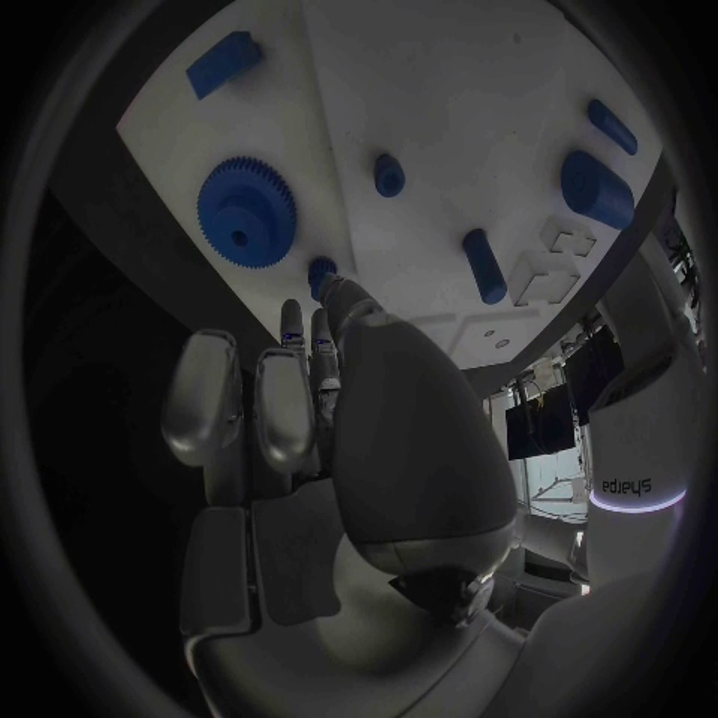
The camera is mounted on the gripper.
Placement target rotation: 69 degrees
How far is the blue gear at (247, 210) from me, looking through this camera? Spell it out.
eight centimetres
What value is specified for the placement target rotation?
69 degrees
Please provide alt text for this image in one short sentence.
A robotic hand reaches over a pale table holding several blue parts.
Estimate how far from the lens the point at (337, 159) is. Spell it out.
seven centimetres
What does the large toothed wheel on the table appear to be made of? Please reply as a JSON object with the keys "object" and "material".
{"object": "large toothed wheel", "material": "plastic"}
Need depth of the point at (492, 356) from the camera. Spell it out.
twenty-nine centimetres
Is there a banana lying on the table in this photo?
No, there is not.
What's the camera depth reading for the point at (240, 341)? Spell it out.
twenty-three centimetres
